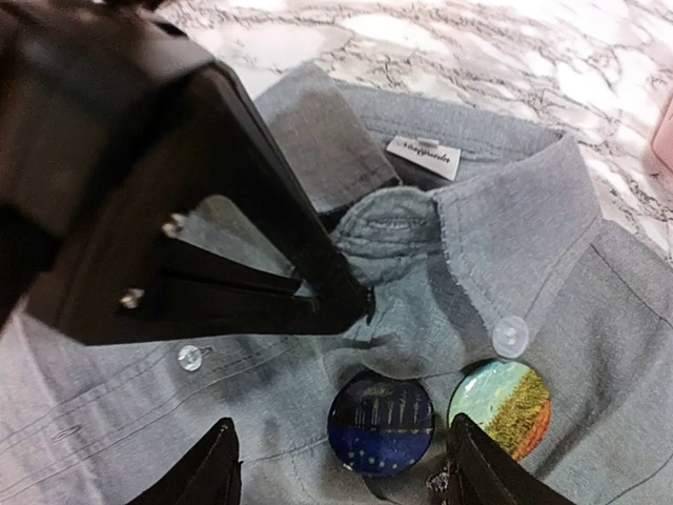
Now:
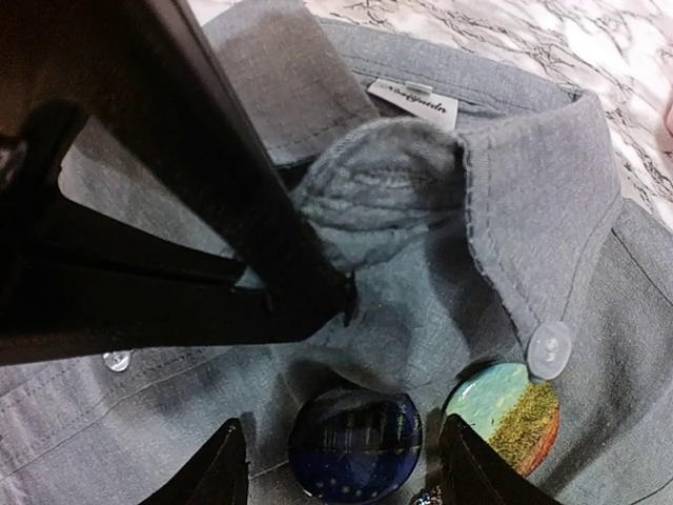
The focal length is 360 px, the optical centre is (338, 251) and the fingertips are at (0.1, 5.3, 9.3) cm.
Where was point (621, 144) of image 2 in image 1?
[608, 173]
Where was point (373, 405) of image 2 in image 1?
[394, 393]
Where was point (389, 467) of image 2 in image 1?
[407, 444]
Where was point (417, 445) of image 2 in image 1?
[430, 428]
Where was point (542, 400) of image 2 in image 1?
[533, 391]
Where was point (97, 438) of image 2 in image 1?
[167, 427]
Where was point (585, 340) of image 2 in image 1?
[570, 342]
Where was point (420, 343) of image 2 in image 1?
[425, 340]
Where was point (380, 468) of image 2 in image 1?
[399, 444]
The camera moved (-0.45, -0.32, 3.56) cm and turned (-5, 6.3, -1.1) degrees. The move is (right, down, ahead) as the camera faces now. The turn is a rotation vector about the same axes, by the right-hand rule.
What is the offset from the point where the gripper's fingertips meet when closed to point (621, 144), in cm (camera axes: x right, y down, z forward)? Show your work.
Match in image 1: (608, 173)
Lens distortion: too large to triangulate
Depth by eye ≈ 12.2 cm
Right of the camera ≈ 12.8 cm
Down from the camera ≈ -4.8 cm
From the fingertips = (right, down, depth) − fingertips = (12.8, -4.8, 12.2) − (0.1, 5.3, 9.3) = (12.7, -10.1, 2.9) cm
If I closed now, would that point be between the fingertips? no
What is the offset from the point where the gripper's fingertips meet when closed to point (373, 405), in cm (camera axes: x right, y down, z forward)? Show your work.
Match in image 1: (394, 393)
Lens distortion: small
Corrected for the turn = (394, 393) rotated by (5, -6.3, 1.1) degrees = (351, 357)
Disparity in y = 357 − 405 = -48 px
Pixels from centre = 357 − 251 = 106 px
Depth = (focal length × move down − pixels from centre × move ahead) ÷ disparity = (360 × (-0.32) − 106 × 3.56) ÷ (-48) = (-115.2 − 377.36) ÷ (-48) = -492.56 ÷ (-48) = 10.3 cm
Right of the camera ≈ 1.1 cm
Down from the camera ≈ 4.7 cm
From the fingertips = (right, down, depth) − fingertips = (1.1, 4.7, 10.3) − (0.1, 5.3, 9.3) = (1.0, -0.6, 1.0) cm
If I closed now, would that point be between the fingertips? maybe
